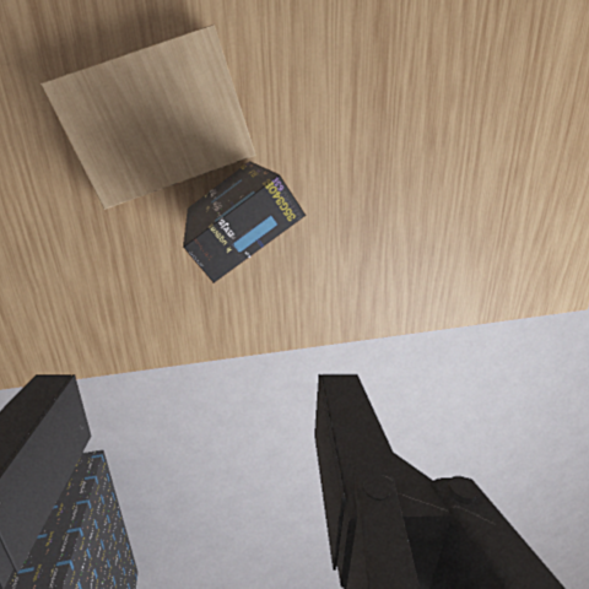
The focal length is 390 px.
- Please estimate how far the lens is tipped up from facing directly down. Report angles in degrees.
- 26°.
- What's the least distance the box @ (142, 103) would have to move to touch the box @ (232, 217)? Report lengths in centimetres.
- 0.6 centimeters.
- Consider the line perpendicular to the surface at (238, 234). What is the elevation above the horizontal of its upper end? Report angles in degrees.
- 90°.
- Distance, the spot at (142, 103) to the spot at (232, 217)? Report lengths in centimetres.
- 14.4 centimeters.
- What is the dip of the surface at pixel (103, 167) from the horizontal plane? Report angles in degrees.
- 0°.
